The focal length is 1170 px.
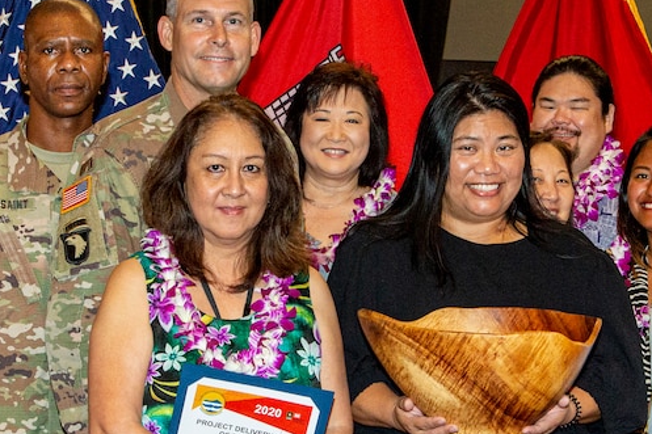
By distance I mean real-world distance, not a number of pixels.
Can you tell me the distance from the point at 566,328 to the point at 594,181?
3.91ft

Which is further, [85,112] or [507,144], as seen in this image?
[85,112]

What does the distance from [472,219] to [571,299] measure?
246 mm

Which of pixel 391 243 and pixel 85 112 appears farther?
pixel 85 112

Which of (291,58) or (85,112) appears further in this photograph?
(291,58)

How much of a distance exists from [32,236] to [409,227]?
901 millimetres

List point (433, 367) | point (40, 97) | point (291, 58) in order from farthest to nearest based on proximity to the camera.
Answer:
point (291, 58) → point (40, 97) → point (433, 367)

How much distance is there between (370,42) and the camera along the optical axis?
4.26 metres

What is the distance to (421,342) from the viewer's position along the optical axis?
204 cm

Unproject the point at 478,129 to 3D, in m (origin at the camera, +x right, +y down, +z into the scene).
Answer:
(0.29, -0.17, 2.34)

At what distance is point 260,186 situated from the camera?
7.40 ft

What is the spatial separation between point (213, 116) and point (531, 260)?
27.1 inches

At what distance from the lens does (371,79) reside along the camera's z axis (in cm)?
286

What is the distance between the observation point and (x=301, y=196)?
233 cm

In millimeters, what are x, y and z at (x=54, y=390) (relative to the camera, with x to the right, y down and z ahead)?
(-623, 397, 2633)

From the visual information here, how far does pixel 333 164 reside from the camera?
276 centimetres

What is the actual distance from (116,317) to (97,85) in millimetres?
871

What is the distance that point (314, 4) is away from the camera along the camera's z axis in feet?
14.4

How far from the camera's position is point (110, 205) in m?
2.63

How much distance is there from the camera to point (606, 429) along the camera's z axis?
235cm

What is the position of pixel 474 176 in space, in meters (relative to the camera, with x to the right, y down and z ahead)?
(0.29, -0.08, 2.32)

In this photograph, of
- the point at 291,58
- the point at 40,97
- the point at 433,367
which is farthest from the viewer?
the point at 291,58

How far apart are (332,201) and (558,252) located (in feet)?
2.18
